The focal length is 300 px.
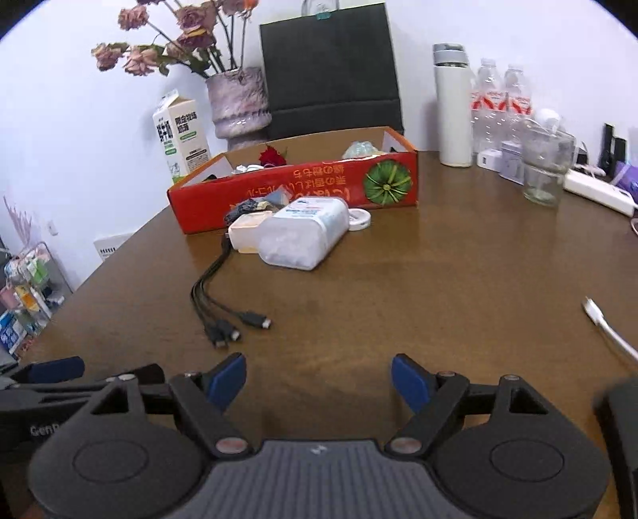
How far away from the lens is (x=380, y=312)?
21.0cm

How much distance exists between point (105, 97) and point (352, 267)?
37.84 inches

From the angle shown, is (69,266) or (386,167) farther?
(69,266)

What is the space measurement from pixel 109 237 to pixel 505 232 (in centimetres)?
125.2

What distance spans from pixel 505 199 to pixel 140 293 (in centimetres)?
47.0

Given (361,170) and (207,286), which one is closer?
(207,286)

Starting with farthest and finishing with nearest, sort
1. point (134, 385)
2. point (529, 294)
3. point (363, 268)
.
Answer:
point (363, 268) → point (529, 294) → point (134, 385)

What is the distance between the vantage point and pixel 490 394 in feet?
0.263

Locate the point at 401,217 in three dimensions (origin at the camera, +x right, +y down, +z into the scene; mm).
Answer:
(91, -78, 321)

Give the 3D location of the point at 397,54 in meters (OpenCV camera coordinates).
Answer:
(0.157, -0.478, 0.459)

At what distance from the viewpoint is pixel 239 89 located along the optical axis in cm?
46.8

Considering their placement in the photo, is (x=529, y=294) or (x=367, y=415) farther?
(x=529, y=294)

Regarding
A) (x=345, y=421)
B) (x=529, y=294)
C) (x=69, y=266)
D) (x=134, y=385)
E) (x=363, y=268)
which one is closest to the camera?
(x=134, y=385)

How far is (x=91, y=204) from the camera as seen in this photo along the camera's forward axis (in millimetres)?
864

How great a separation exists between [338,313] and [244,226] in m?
0.142

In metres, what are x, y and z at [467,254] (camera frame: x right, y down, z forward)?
(0.135, -0.030, 0.249)

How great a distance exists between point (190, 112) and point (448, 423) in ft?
2.022

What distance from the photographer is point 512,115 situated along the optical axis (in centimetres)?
43.7

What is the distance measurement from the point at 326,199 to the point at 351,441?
0.848 ft

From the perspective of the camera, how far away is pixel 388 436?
13.7 cm

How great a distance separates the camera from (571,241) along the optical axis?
9.45 inches

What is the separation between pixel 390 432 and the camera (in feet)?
0.455

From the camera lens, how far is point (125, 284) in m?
0.312
